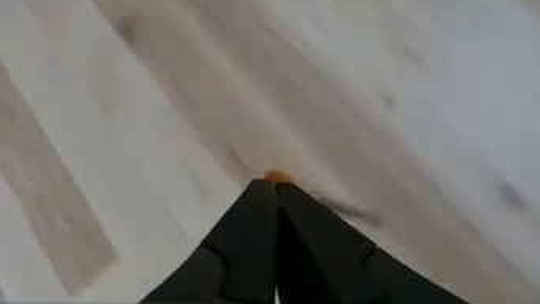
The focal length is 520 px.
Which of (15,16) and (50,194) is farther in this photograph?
(15,16)

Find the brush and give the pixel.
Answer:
(273,175)

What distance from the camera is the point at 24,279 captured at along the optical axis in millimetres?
345

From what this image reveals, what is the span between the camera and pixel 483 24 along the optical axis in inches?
10.76

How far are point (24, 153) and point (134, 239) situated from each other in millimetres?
114

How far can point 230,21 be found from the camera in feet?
1.058

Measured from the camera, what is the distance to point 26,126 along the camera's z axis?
0.366 metres

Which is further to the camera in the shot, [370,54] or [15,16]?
[15,16]

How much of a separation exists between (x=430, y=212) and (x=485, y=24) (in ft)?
0.331

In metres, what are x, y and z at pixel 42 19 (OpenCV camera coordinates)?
(-0.175, -0.101, 0.377)

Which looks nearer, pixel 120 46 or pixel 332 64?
pixel 332 64

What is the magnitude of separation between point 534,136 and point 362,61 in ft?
0.304

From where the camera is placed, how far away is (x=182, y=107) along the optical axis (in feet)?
1.066

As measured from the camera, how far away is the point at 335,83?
29.4 cm

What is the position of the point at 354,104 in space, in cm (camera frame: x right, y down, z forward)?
(4.6, -2.7, 28.9)

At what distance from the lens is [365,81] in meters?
0.289

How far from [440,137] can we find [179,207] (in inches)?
6.07

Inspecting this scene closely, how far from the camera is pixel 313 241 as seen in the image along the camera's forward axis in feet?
0.258
